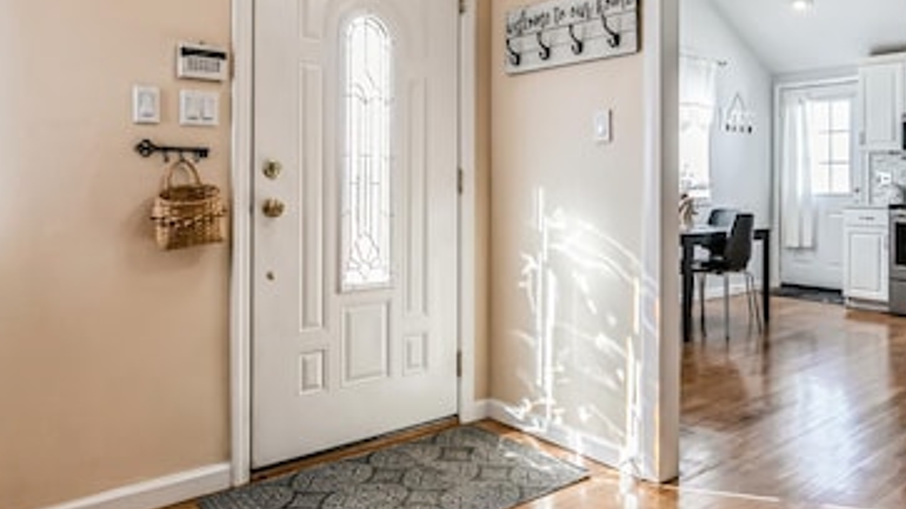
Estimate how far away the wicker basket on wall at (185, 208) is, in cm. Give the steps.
Edges: (184, 155), (184, 248)
Real size ≈ 31.4 cm
Size in pixels = 248 − 155 = 93 px
Focal length ≈ 710 px
Distance from the camera = focal length × real size ÷ size in pixels = 710 × 31.4 ÷ 93 = 239.7 cm
